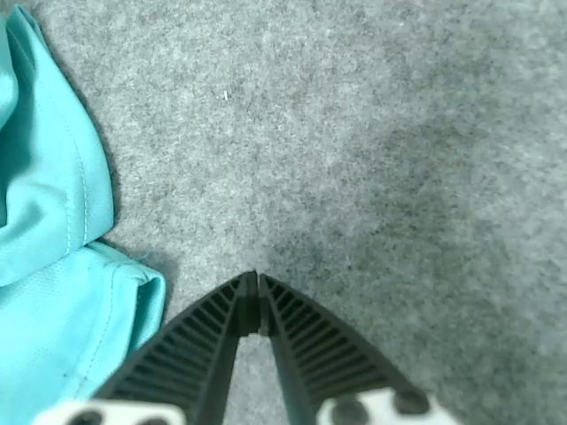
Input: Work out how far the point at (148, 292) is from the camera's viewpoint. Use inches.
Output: 5.8 in.
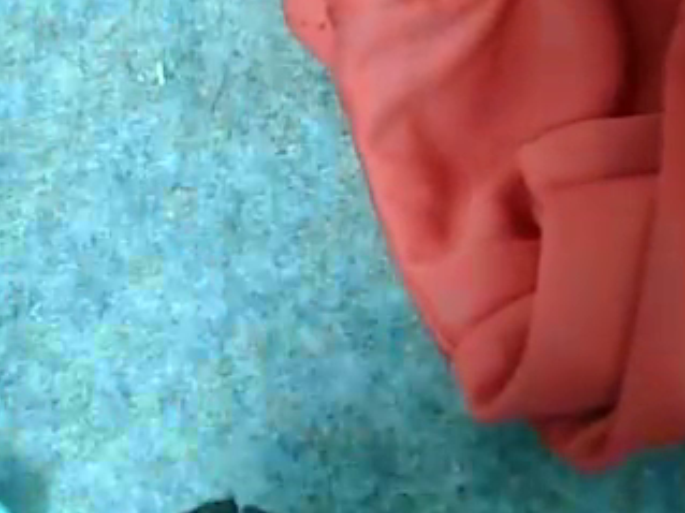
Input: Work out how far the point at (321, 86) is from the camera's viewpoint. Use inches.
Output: 6.3 in.
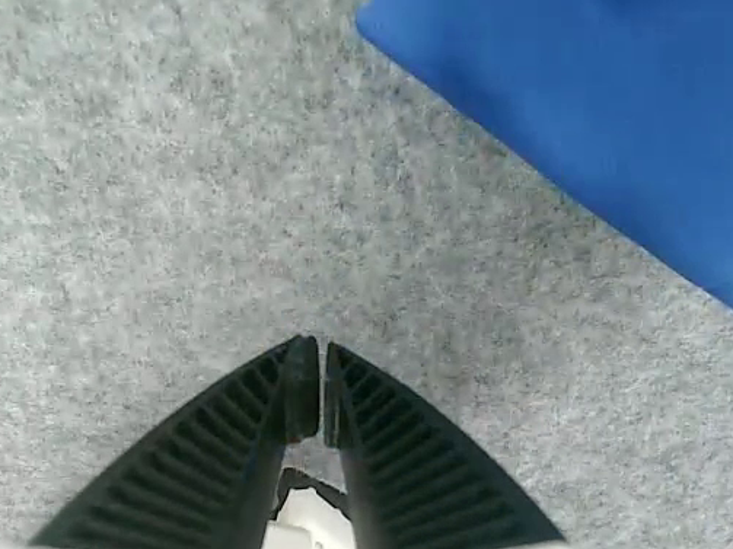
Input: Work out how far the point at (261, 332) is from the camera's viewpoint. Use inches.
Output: 9.0 in.
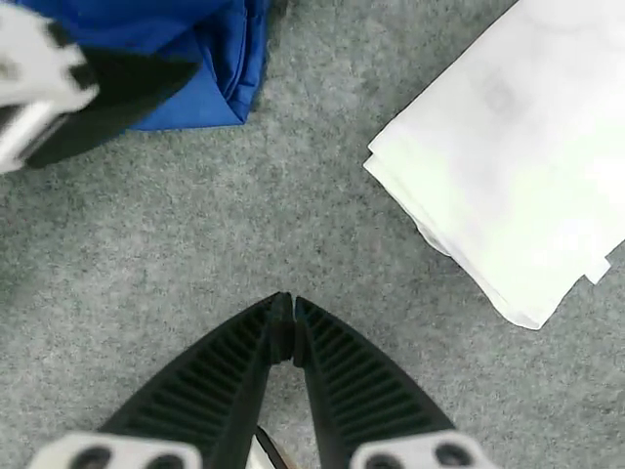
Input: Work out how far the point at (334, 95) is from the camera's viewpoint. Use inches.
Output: 9.2 in.
